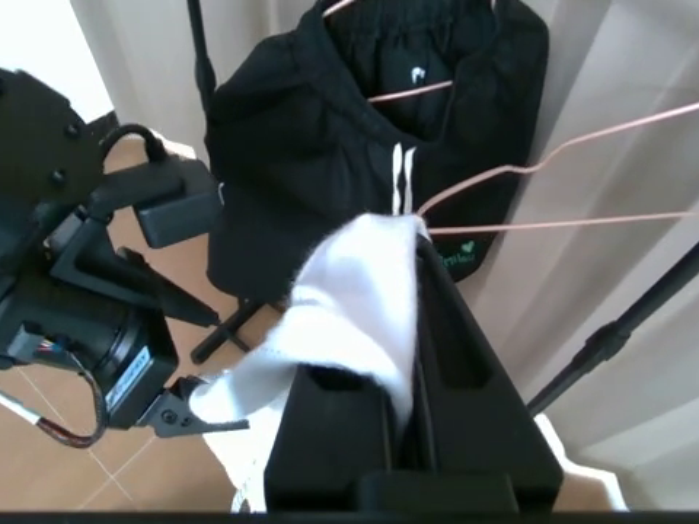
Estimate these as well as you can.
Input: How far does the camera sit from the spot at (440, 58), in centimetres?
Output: 55.4 cm
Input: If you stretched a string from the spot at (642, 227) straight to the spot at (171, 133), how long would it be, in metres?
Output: 1.512 m
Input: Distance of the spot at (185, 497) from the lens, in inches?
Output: 46.9 in
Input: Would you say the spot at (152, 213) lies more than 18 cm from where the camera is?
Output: Yes
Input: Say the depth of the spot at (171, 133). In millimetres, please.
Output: 1689 mm
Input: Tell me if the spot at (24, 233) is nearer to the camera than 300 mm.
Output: Yes
